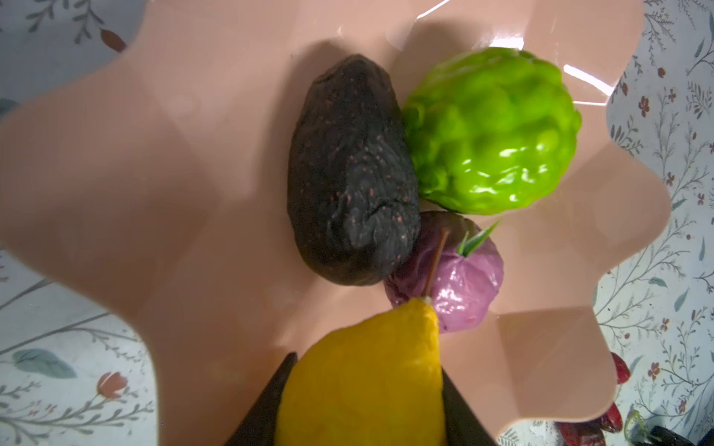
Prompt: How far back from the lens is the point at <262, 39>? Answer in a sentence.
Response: The point at <262, 39> sits about 9.1 cm away.

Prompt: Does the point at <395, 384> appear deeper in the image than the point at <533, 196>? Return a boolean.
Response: False

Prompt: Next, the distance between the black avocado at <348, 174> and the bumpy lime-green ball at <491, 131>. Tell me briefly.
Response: About 5.7 cm, straight-line.

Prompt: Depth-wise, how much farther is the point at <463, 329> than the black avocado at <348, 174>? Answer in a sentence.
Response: That's about 2.7 cm.

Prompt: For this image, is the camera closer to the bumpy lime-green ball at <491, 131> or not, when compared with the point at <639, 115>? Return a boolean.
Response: True

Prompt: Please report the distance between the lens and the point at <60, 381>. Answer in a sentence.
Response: I'd say 11.1 cm.

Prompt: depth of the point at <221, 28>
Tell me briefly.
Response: 8.0 cm, roughly.

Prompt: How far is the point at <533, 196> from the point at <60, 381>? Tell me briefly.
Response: Looks like 21.9 cm.

